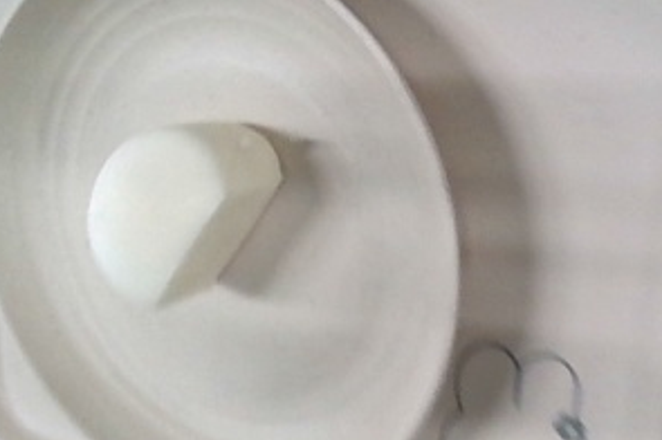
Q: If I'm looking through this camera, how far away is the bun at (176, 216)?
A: 0.265 m.
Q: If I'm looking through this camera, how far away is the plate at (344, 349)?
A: 0.302 m.
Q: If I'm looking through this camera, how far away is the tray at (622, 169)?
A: 0.250 m.
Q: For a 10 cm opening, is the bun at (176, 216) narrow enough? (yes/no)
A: Yes.
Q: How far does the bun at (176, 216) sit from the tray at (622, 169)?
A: 0.135 m.
